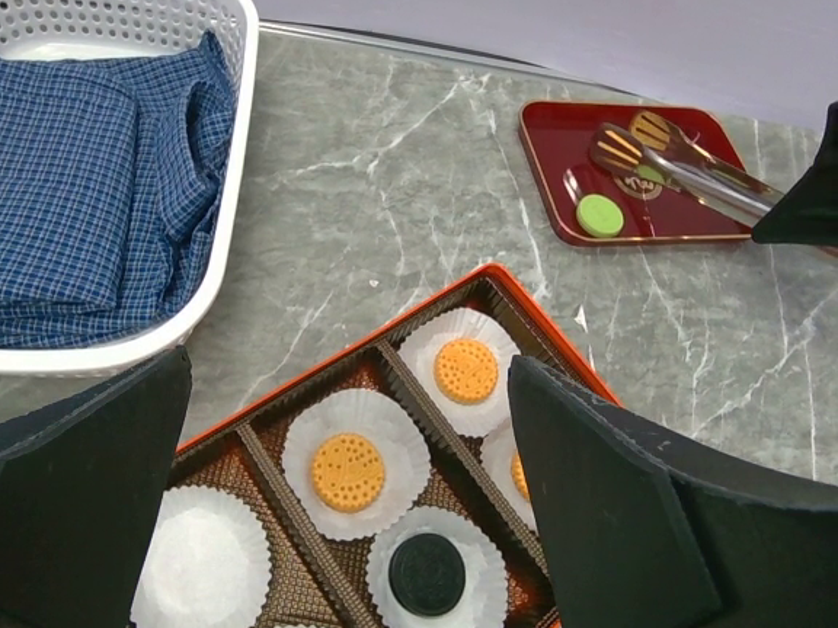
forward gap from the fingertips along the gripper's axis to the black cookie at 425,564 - 0.5 in
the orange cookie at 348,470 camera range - 14.3 in
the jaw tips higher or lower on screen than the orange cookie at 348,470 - higher
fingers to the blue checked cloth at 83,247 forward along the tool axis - 6.8 in
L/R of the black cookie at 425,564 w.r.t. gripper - right
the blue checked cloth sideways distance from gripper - 7.1 in to the left
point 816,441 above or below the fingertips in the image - below
